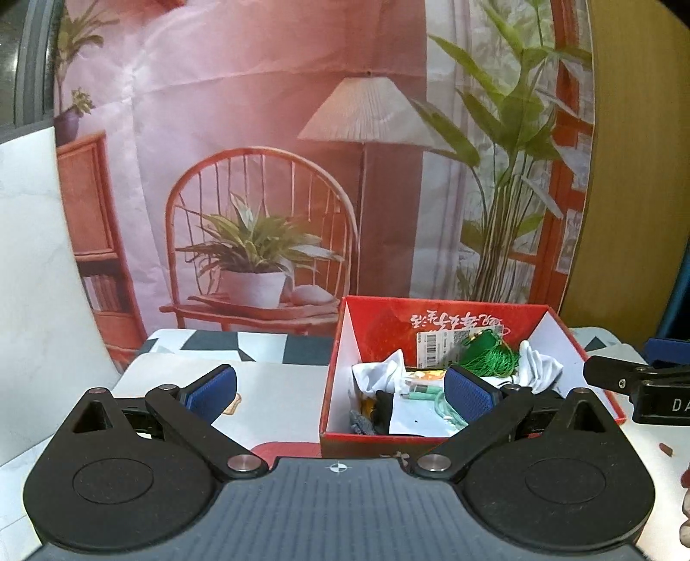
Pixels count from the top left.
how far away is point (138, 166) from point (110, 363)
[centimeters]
71.1 centimeters
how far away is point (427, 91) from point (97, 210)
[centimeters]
74.4 centimeters
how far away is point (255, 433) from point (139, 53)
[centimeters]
72.7 centimeters
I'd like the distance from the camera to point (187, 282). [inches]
26.3 inches
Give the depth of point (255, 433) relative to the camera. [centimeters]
37.3 centimeters
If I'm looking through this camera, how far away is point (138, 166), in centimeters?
54.0 centimeters
